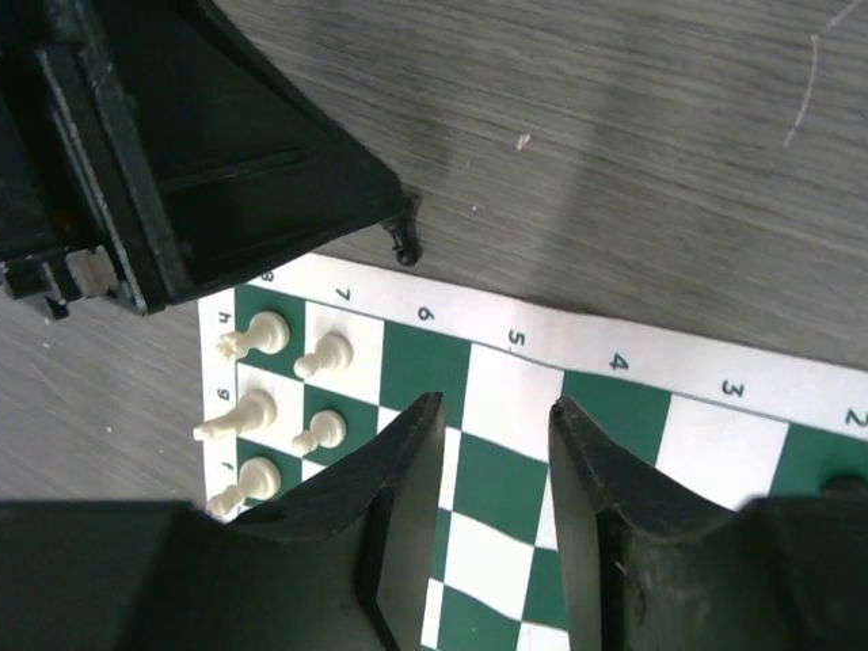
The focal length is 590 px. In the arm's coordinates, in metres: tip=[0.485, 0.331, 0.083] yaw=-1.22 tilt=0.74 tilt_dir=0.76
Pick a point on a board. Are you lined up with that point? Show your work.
Board: at (753, 421)
Spot straight below the gripper: (553, 351)
Error right in the picture ≈ 0.066 m
Error up in the picture ≈ -0.018 m
Picture right, in the arm's axes = (cos(yaw), sin(yaw)) = (cos(-1.22), sin(-1.22)) = (0.344, -0.939)
Picture up, in the arm's axes = (-sin(yaw), cos(yaw)) = (0.939, 0.344)
Move = error right × picture right + error up × picture up = 0.066 × (0.344, -0.939) + (-0.018) × (0.939, 0.344) = (0.006, -0.068) m
Goal = tip + move = (0.485, 0.331) + (0.006, -0.068) = (0.491, 0.263) m
Length of the move = √(0.006² + (-0.068)²) = 0.068 m
Lined up (within 0.02 m)? 0.068 ≥ 0.02, so no
